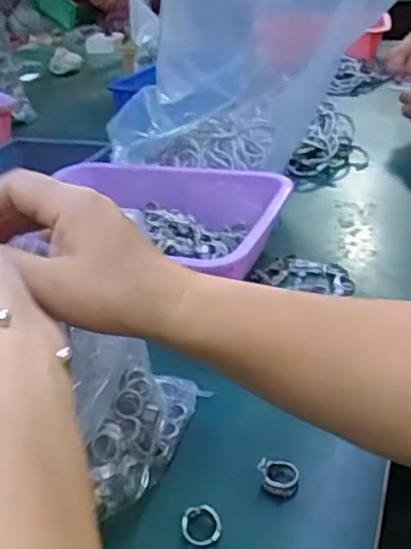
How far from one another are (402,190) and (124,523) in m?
0.59

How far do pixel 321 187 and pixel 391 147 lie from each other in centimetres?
17.6

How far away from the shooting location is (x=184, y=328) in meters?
0.31

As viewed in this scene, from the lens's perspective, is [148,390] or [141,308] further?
[148,390]

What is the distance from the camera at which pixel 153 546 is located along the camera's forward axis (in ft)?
1.32

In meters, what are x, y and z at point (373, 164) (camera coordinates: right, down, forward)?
(0.238, -0.153, 0.913)

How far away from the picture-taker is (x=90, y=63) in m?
1.65

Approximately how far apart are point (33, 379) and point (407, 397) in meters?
0.17

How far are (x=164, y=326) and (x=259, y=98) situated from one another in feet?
2.61

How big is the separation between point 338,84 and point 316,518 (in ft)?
3.13

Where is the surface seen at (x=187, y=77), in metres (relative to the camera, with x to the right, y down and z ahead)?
(-0.028, -0.289, 0.962)

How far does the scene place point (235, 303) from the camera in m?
0.31

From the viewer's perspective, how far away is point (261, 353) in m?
0.31

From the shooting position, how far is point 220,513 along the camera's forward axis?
0.42 meters

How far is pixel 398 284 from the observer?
2.172 ft

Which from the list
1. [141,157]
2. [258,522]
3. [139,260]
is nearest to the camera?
[139,260]

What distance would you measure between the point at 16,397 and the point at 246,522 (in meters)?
0.26

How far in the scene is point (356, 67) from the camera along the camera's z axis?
122.7 cm

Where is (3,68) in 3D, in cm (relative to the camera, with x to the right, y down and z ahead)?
(-39.1, -39.4, 124.4)

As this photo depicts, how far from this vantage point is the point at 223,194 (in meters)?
0.78

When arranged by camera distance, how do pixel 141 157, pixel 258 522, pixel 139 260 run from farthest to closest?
pixel 141 157
pixel 258 522
pixel 139 260
